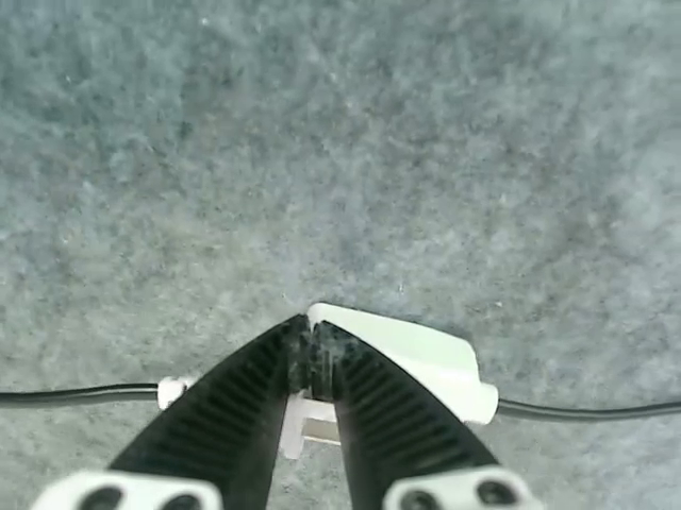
Checking: how far is point (216, 219) from my camera right now? ~12.8 cm
Checking: how far is point (321, 364) from my camera right now? ~11.9 cm
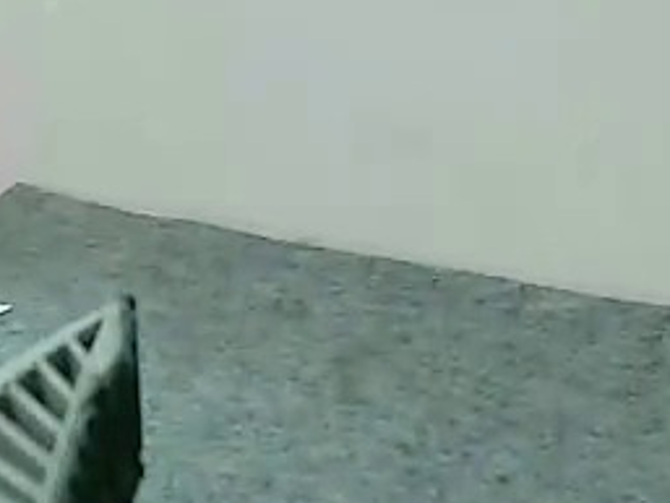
Checking: how far is point (473, 376) from my camera right now? ~47.2 cm
Checking: how far is point (491, 444) from my camera right now? ~43.5 cm
